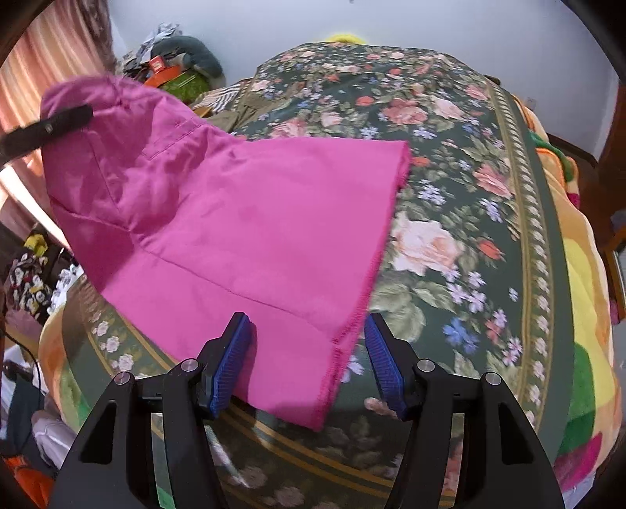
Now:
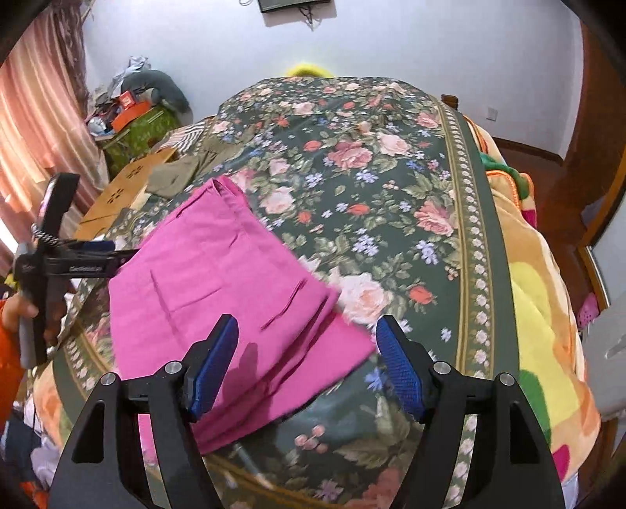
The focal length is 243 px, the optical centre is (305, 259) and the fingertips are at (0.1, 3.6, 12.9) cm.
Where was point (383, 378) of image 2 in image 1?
[461, 332]
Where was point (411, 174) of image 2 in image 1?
[468, 137]
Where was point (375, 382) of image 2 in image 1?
[453, 335]
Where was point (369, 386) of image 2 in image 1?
[446, 339]
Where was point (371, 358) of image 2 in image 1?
[449, 308]
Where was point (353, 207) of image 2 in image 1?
[414, 159]
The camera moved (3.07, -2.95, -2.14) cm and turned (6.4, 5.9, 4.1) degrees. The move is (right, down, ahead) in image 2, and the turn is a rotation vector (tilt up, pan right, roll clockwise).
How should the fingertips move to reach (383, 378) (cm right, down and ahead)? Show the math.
In image 1: (461, 332)
Lens distortion: too large to triangulate
Estimated depth ≈ 14.0 cm
Right of the camera ≈ 5.1 cm
Down from the camera ≈ 7.8 cm
From the fingertips = (right, down, depth) − fingertips = (5.1, 7.8, 14.0) − (0.1, 3.6, 12.9) = (5.0, 4.2, 1.1) cm
If I closed now, would that point be between the fingertips? no
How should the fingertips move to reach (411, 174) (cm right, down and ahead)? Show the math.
In image 1: (468, 137)
Lens distortion: too large to triangulate
Estimated depth ≈ 28.4 cm
Right of the camera ≈ 14.0 cm
Down from the camera ≈ -11.2 cm
From the fingertips = (right, down, depth) − fingertips = (14.0, -11.2, 28.4) − (0.1, 3.6, 12.9) = (13.9, -14.8, 15.5) cm
If I closed now, would that point be between the fingertips? no
